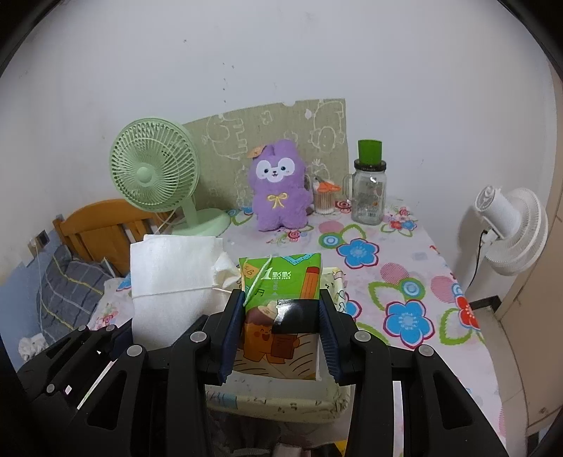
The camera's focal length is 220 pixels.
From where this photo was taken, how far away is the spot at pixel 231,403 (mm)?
127 millimeters
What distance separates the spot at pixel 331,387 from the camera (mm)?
133 millimeters
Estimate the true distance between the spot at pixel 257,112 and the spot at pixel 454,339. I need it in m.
0.617 meters
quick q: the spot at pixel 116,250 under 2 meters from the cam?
Yep
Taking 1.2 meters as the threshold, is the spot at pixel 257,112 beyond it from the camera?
Nope
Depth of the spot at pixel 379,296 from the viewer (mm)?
301 millimeters
